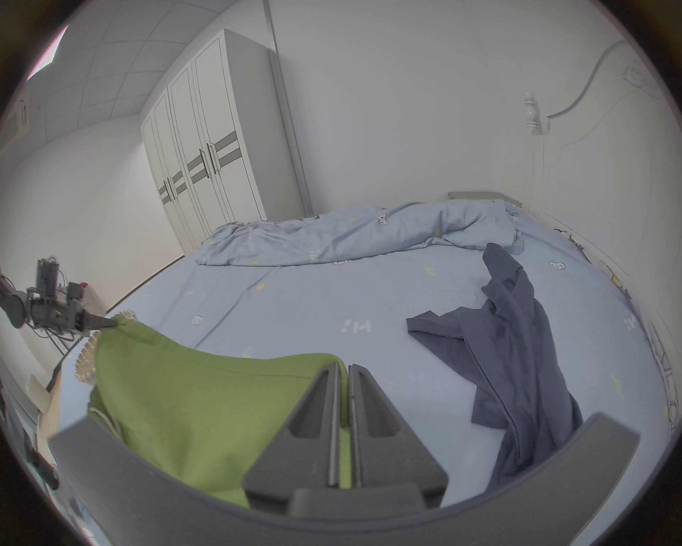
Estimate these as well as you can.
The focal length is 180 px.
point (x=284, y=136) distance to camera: 126.1 centimeters
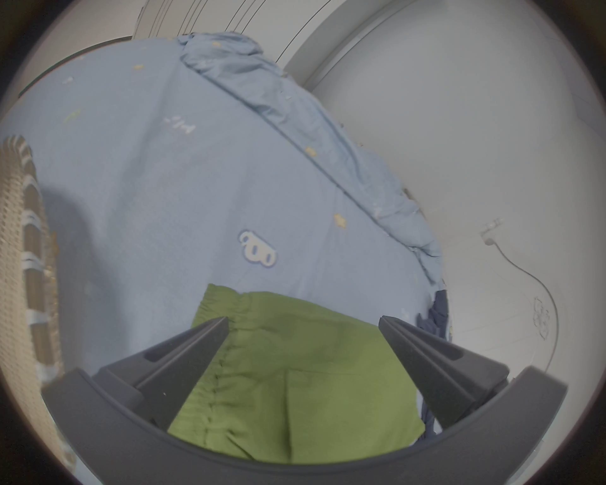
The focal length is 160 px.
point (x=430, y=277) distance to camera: 63.9 centimeters
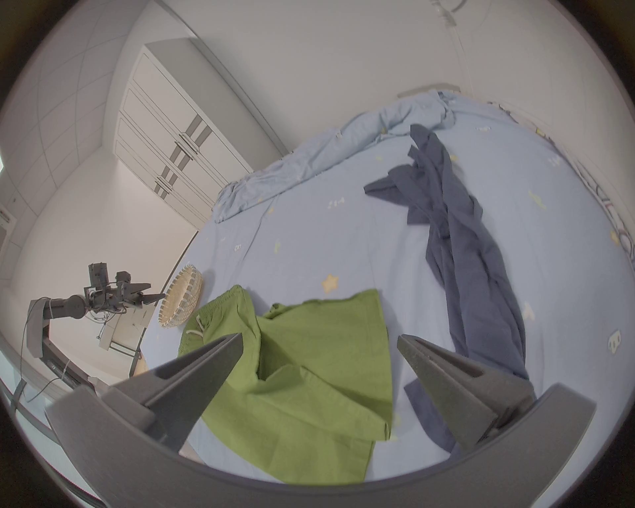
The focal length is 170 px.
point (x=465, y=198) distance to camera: 21.0 centimeters
